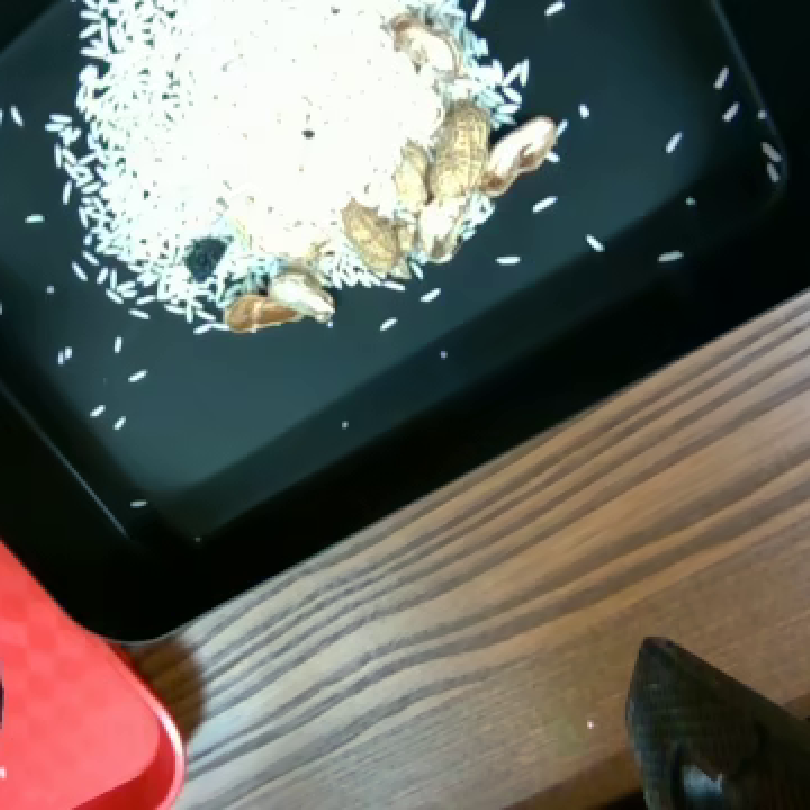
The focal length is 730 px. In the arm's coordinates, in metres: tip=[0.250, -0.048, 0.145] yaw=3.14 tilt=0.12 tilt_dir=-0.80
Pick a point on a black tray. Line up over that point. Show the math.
Black tray: at (307, 424)
Where the gripper would land: (355, 353)
Gap right in the image ≈ -0.016 m
Gap up in the image ≈ -0.026 m
Image right, in the arm's axes = (cos(yaw), sin(yaw)) = (cos(3.14), sin(3.14)) = (-1.000, 0.002)
Image up, in the arm's axes = (-sin(yaw), cos(yaw)) = (-0.002, -1.000)
Move = gap right * image right + gap up * image up = -0.016 * (-1.000, 0.002) + (-0.026) * (-0.002, -1.000) = (0.016, 0.026) m
Target = tip + move = (0.250, -0.048) + (0.016, 0.026) = (0.266, -0.022) m
Length of the move = sqrt(0.016^2 + 0.026^2) = 0.031 m
Lined up already (within 0.02 m)? 0.031 >= 0.02, so no
